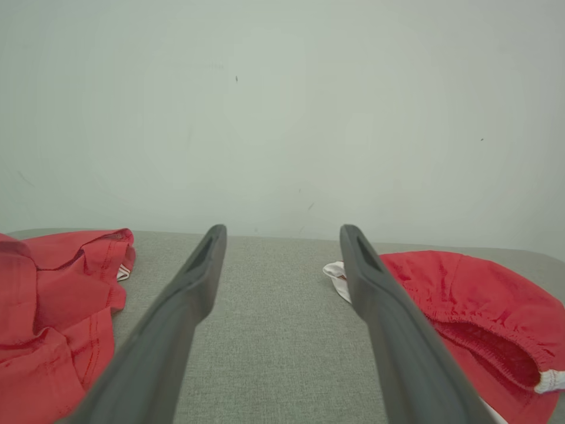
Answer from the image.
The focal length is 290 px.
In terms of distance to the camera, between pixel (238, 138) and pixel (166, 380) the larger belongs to pixel (238, 138).
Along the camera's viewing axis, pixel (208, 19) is 47.7 centimeters out.
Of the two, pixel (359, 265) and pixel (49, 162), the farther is pixel (49, 162).
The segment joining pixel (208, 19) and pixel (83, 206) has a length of 42.8 centimeters.
